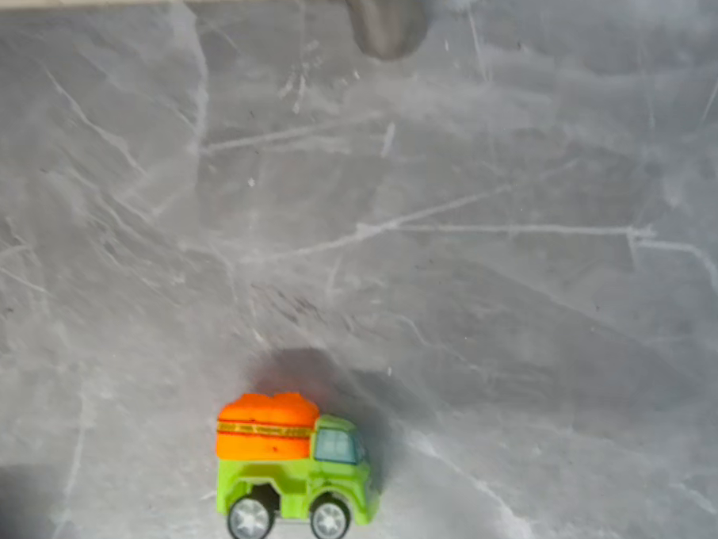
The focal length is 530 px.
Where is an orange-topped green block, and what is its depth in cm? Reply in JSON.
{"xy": [294, 467], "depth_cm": 15.5}
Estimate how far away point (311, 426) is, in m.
0.16
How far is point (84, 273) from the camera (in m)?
0.18
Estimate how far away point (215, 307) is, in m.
0.18
